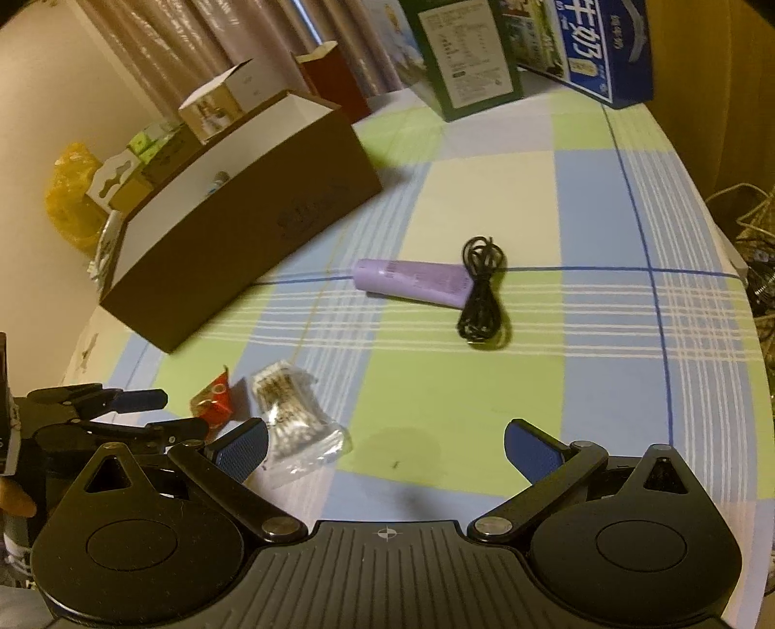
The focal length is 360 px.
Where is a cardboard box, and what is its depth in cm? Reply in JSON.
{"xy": [189, 249], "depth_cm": 33.6}
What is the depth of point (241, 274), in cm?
38.9
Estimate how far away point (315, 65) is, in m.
0.444
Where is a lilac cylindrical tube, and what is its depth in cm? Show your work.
Pixel: (445, 285)
Endpoints: (409, 298), (416, 261)
Apparent span = sqrt((416 - 409)^2 + (298 - 261)^2) = 38 px
Real span: about 3.2 cm
Distance = focal length * real span / apparent span = 360 * 3.2 / 38 = 30.3 cm
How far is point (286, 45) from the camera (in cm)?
111.6
